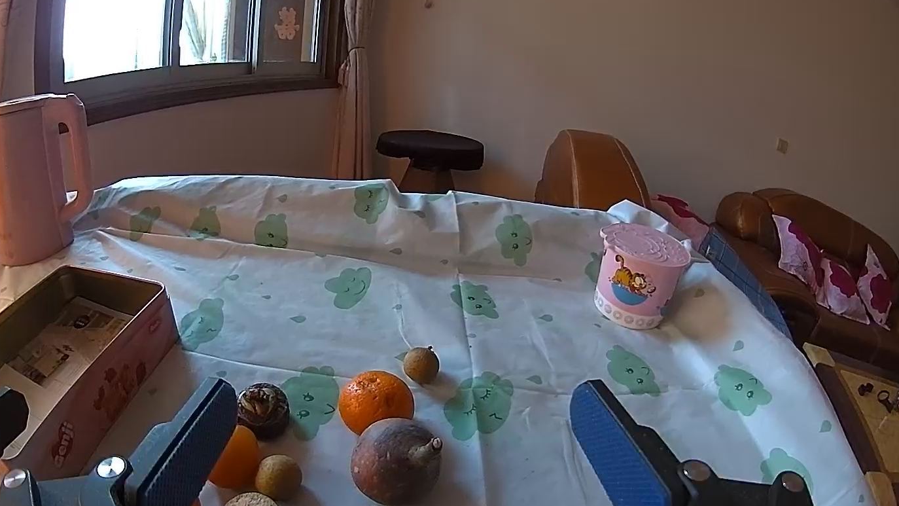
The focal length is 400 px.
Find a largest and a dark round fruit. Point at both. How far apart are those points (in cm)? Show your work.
Largest: at (375, 402), depth ≈ 22.5 cm
Dark round fruit: at (263, 409), depth ≈ 22.3 cm
Gap across the image ≈ 7.0 cm
Depth gap = 22.5 - 22.3 = 0.2 cm
Distance = √(gap across the image² + depth gap²) = √(7.0² + 0.2²) = 7.0 cm
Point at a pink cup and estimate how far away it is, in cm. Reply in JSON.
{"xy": [641, 276], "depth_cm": 34.0}
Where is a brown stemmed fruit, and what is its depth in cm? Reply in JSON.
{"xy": [395, 461], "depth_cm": 18.0}
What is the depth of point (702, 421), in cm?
24.2
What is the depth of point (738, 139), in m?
1.784
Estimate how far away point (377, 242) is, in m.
0.452
